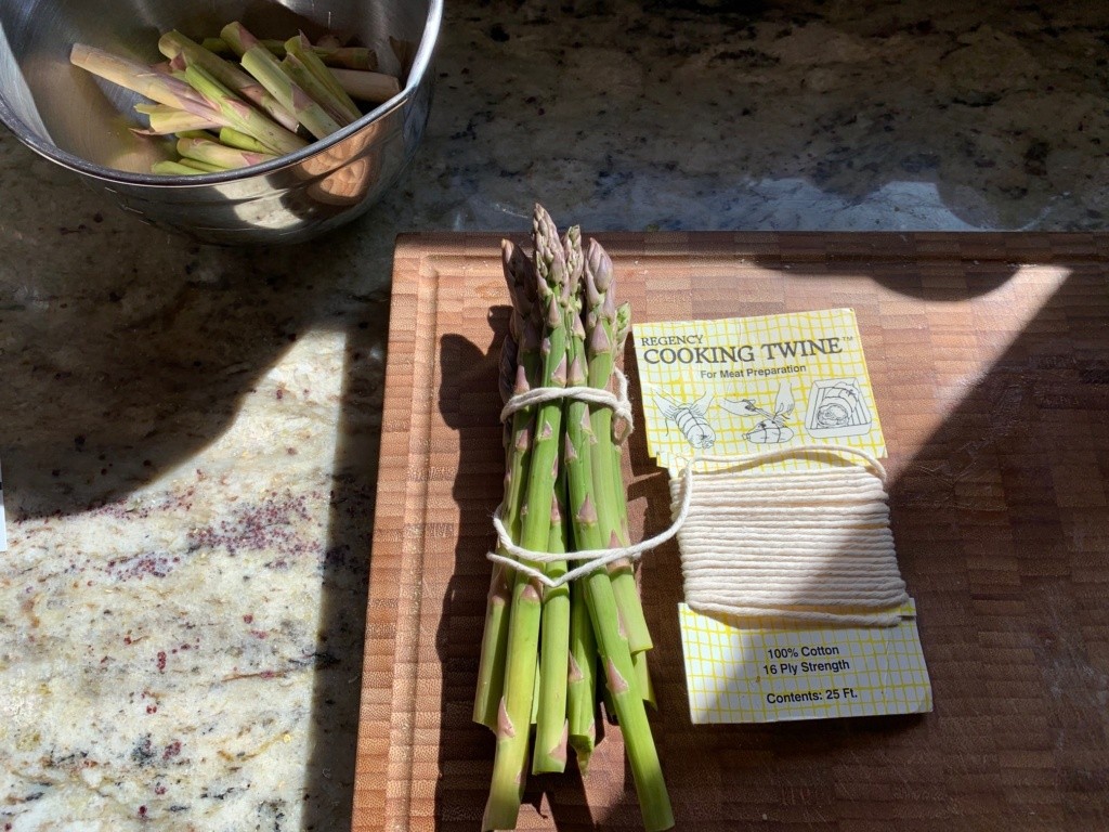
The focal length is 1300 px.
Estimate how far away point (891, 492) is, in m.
0.450
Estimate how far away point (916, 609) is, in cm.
43.1
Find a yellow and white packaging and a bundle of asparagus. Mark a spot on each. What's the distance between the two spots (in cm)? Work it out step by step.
Yellow and white packaging: at (756, 418), depth: about 45.8 cm
Bundle of asparagus: at (243, 95), depth: about 47.9 cm
Offset across the image: about 22.1 cm
Depth offset = 47.9 - 45.8 = 2.1 cm
Straight-line distance = sqrt(offset across the image^2 + depth offset^2) = sqrt(22.1^2 + 2.1^2) = 22.2 cm
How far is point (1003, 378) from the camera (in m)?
0.471
